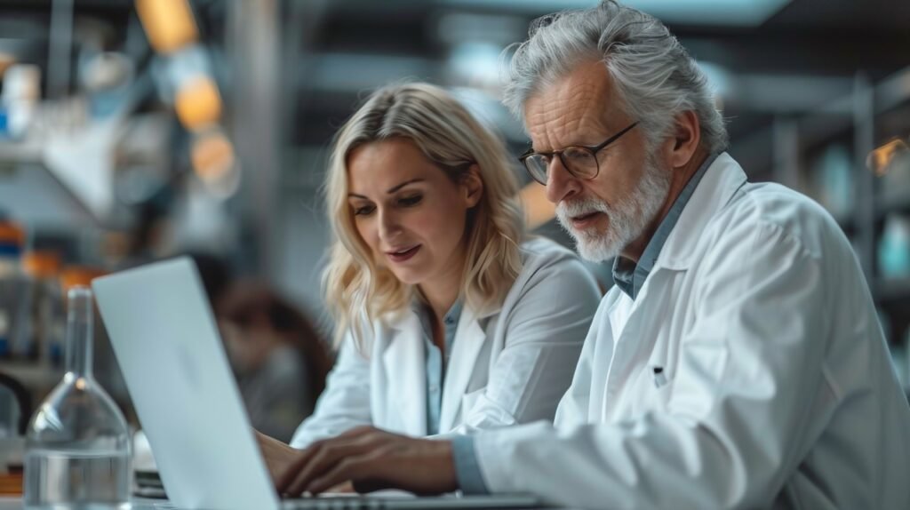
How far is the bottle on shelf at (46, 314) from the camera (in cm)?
312.7
